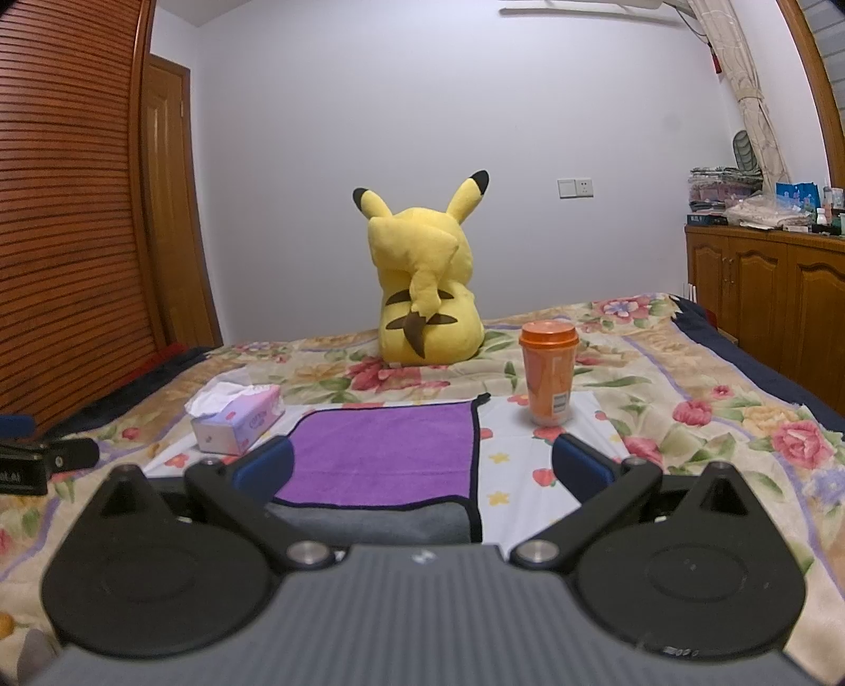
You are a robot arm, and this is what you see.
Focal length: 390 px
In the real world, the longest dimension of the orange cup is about 14.5 centimeters.
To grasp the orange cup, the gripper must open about 6.5 centimeters.
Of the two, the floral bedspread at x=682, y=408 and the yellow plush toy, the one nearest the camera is the floral bedspread.
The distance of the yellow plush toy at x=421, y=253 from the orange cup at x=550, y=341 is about 39.8 centimeters.
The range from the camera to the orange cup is 48.1 centimeters.
